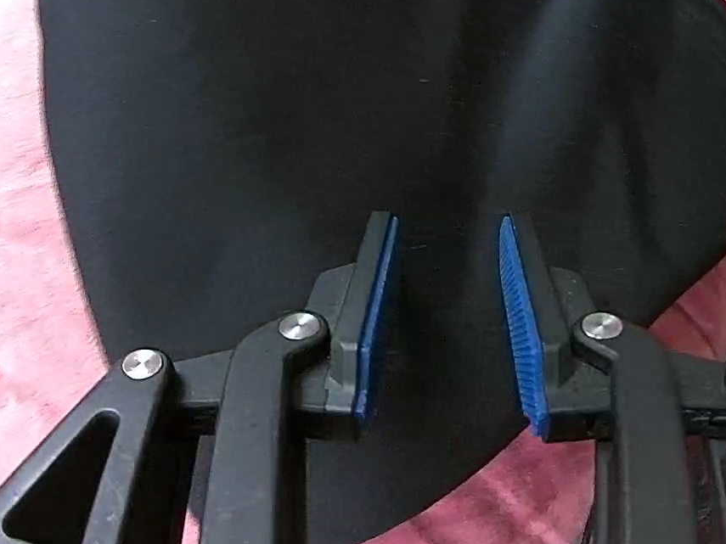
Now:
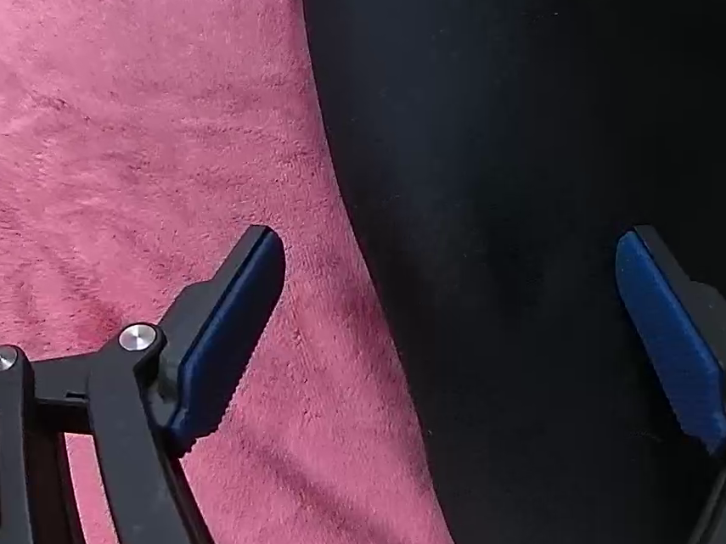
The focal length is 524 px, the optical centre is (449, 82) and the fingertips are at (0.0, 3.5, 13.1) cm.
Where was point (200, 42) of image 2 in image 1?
[0, 126]
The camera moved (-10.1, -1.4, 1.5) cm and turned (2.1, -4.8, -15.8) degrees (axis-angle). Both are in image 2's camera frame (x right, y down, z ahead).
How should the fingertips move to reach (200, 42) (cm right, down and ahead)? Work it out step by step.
Match in image 1: (0, 126)
Lens distortion: too large to triangulate
Estimated depth ≈ 17.5 cm
Right of the camera ≈ -9.1 cm
Down from the camera ≈ -1.5 cm
From the fingertips = (right, down, depth) - fingertips = (-9.1, -1.5, 17.5) - (0.0, 3.5, 13.1) = (-9.1, -5.0, 4.4) cm
Between the fingers? no
